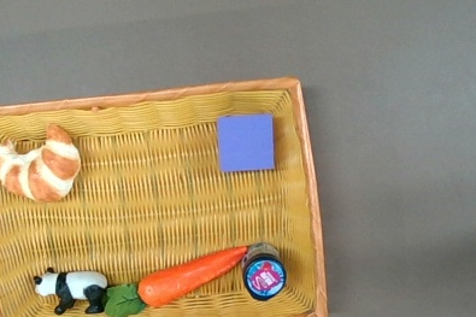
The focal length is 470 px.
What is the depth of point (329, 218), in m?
0.59
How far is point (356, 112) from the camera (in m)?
0.58
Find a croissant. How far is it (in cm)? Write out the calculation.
Location: (41, 175)
Endpoints: (1, 182), (78, 153)
Size in pixels = √((78 - 1)² + (182 - 153)²) = 82 px
Actual size ≈ 9.6 cm
Distance = focal length · actual size / size in pixels = 470 · 9.6 / 82 = 55.0 cm
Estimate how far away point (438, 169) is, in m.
0.59
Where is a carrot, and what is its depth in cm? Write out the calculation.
Location: (162, 287)
Endpoints: (140, 296), (246, 251)
Size in pixels = √((246 - 140)² + (296 - 251)²) = 115 px
Actual size ≈ 13.9 cm
Distance = focal length · actual size / size in pixels = 470 · 13.9 / 115 = 56.8 cm
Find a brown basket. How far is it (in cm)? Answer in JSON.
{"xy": [151, 205], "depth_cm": 58.5}
